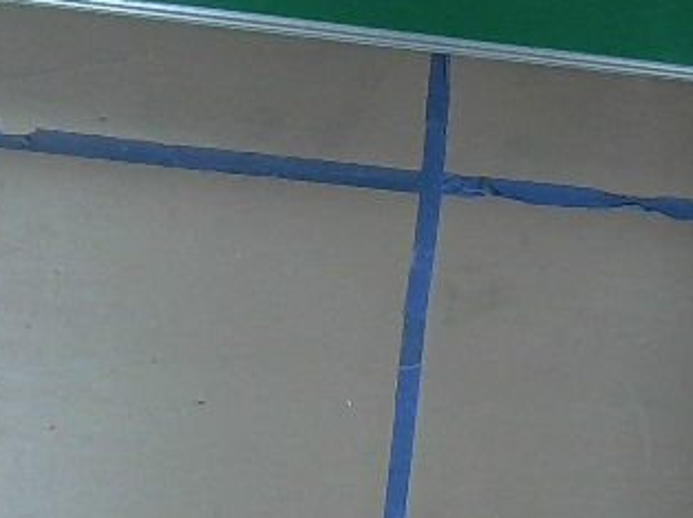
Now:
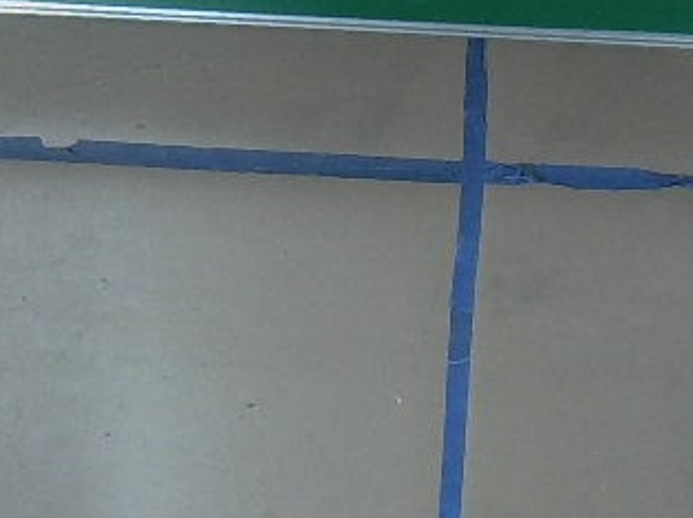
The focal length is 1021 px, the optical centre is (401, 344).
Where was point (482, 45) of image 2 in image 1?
[445, 60]
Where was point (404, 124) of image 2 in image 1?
[367, 132]
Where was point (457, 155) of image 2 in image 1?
[417, 165]
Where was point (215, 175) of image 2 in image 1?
[175, 171]
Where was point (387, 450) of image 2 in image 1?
[335, 453]
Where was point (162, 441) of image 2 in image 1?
[108, 437]
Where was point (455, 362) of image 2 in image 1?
[406, 368]
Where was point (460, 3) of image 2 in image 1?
[432, 16]
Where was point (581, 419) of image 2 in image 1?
[526, 429]
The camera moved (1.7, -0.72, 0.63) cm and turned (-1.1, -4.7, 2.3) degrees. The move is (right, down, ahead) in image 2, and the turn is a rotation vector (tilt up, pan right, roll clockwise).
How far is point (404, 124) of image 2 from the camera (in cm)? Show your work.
In image 1: (367, 132)
Lens distortion: small
Corrected for the turn = (367, 132) rotated by (1.1, 4.7, -2.3) degrees = (442, 111)
Shift in x = 442 − 404 = 38 px
Pixels from centre = 442 − 401 = 41 px
Depth = (focal length × move right − pixels from centre × move ahead) ÷ shift = (1021 × 1.7 − 41 × 0.63) ÷ 38 = (1735.7 − 25.83) ÷ 38 = 1709.87 ÷ 38 = 45.0 cm
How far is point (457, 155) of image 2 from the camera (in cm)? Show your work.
In image 1: (417, 165)
Lens distortion: small
Corrected for the turn = (417, 165) rotated by (1.1, 4.7, -2.3) degrees = (494, 142)
Shift in x = 494 − 457 = 37 px
Pixels from centre = 494 − 401 = 93 px
Depth = (focal length × move right − pixels from centre × move ahead) ÷ shift = (1021 × 1.7 − 93 × 0.63) ÷ 37 = (1735.7 − 58.59) ÷ 37 = 1677.11 ÷ 37 = 45.3 cm
